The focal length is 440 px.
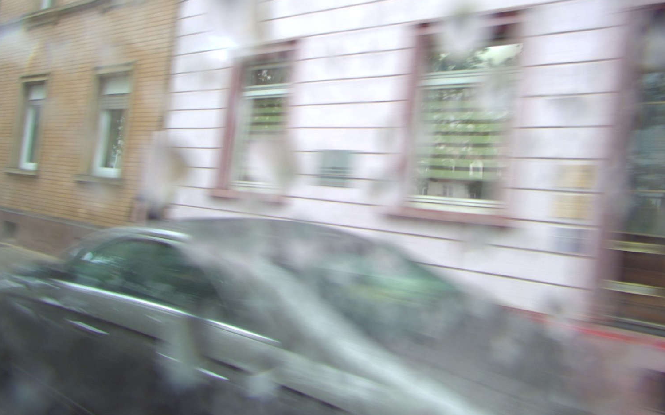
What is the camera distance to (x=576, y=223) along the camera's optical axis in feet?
12.4

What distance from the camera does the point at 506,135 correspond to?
4426 mm

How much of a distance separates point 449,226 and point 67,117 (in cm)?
799

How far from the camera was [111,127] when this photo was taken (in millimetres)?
8631

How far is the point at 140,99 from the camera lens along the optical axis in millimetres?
7538

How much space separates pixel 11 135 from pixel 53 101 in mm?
1728

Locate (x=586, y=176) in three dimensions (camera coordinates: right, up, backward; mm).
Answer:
(2251, 264, -3788)

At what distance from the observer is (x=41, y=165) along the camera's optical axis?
9.19 meters

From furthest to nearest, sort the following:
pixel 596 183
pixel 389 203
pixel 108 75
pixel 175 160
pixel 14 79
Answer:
pixel 14 79, pixel 108 75, pixel 175 160, pixel 389 203, pixel 596 183

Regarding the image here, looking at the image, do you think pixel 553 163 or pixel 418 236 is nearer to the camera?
pixel 553 163

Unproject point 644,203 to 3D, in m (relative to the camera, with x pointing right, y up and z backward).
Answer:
(4.25, 0.05, -5.77)

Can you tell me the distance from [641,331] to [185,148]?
6.11 meters

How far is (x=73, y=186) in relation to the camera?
8462 mm

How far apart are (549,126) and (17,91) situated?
11.0 metres

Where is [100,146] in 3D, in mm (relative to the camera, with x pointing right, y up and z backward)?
(-4356, 1092, -8509)

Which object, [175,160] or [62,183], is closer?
[175,160]

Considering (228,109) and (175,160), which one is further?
(175,160)

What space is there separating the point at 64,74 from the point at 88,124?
1497mm

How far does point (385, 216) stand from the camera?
4.81 metres

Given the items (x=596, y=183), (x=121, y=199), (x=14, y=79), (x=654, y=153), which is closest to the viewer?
(x=596, y=183)

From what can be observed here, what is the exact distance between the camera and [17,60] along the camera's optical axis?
33.8 feet

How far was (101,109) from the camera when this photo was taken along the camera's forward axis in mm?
8448

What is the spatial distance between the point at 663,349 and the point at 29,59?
12023 millimetres
